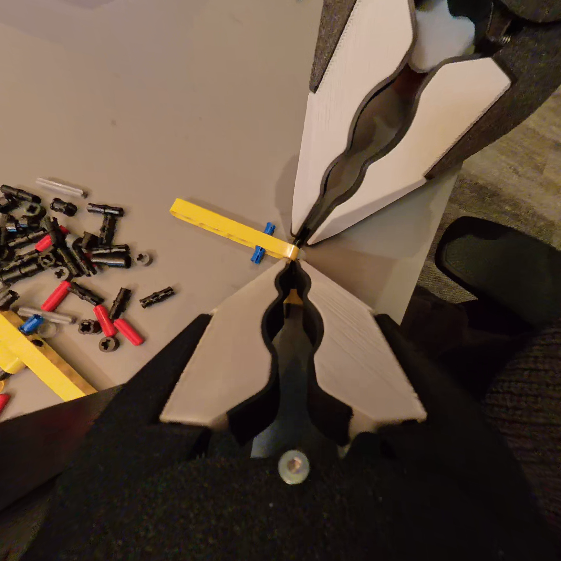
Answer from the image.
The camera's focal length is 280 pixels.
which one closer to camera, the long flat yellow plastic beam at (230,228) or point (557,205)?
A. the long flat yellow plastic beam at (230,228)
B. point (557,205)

A. the long flat yellow plastic beam at (230,228)

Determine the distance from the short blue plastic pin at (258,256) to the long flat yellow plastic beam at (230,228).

21 millimeters

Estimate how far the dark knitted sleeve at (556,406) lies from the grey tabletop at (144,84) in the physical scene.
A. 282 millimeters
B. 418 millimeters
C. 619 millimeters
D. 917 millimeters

A. 282 millimeters

